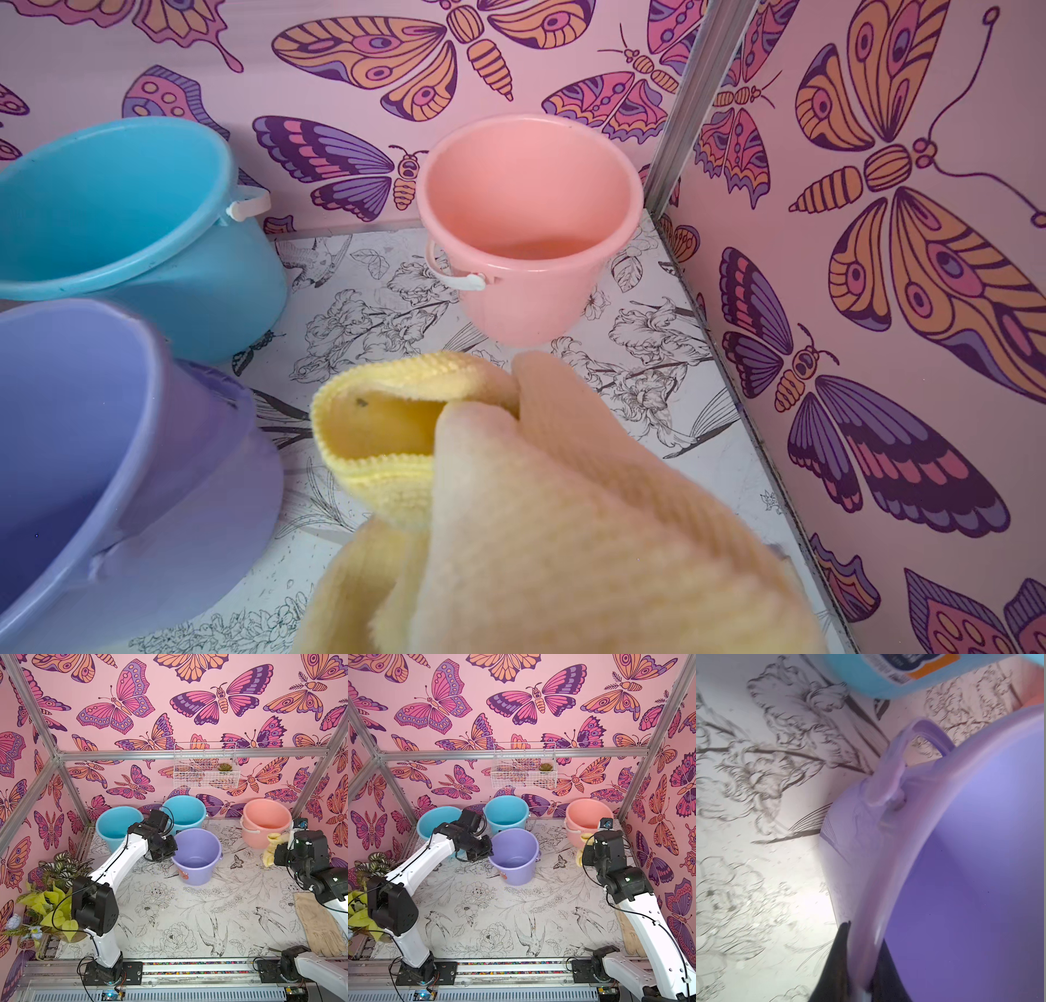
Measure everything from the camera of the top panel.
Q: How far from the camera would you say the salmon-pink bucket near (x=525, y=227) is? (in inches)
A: 19.2 in
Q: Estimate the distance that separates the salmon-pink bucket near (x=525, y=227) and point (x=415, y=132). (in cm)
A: 19.1 cm
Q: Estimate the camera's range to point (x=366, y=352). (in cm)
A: 46.1 cm
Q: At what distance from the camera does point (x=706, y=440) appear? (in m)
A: 0.418 m
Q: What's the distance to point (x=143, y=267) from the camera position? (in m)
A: 0.295 m
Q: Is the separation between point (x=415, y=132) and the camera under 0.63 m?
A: yes
